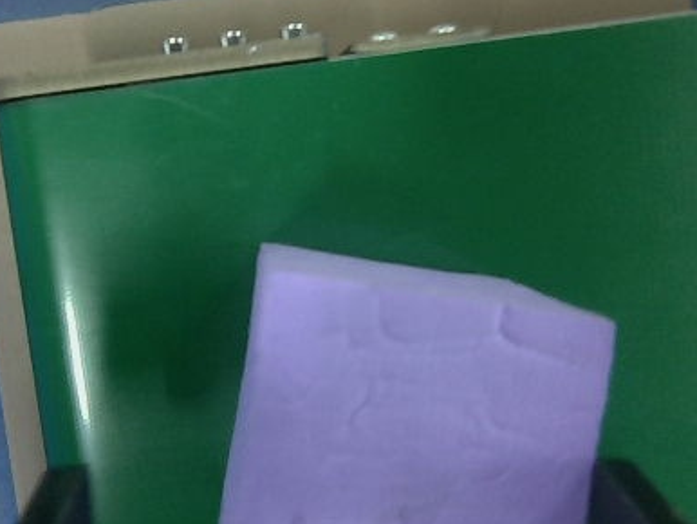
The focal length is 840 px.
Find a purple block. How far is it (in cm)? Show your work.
Pixel: (418, 423)
Edges: (235, 429), (589, 477)
Span in pixels = √((589 − 235)² + (477 − 429)²) = 357 px
True span ≈ 6.1 cm
Distance = focal length × true span ÷ span in pixels = 840 × 6.1 ÷ 357 = 14.4 cm
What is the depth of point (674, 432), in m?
0.20
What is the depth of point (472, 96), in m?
0.20
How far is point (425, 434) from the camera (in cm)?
14.4
